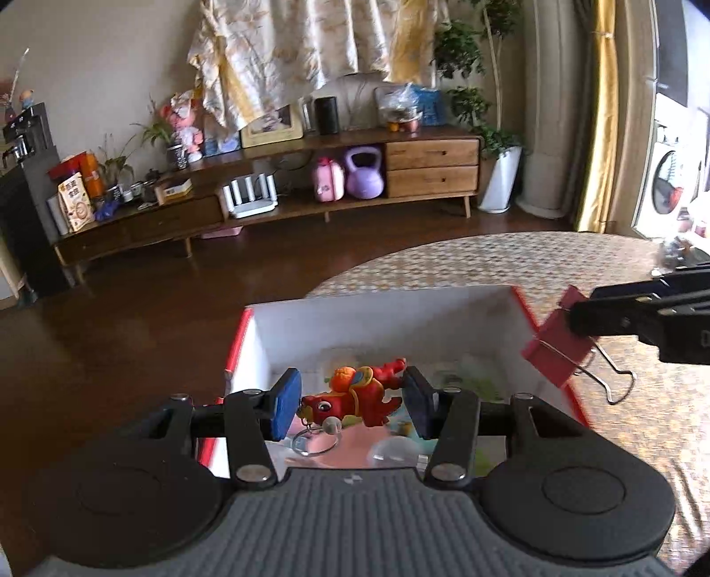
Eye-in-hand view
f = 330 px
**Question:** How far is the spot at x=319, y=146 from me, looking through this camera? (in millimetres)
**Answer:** 1468

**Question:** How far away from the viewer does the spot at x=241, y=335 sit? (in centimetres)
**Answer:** 29.6

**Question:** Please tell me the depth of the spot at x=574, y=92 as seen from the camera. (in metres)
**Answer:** 1.224

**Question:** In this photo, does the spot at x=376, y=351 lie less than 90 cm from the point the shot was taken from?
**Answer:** yes

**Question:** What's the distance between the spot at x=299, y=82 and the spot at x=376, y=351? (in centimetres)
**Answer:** 156.1

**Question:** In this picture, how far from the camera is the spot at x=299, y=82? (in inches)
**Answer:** 55.2

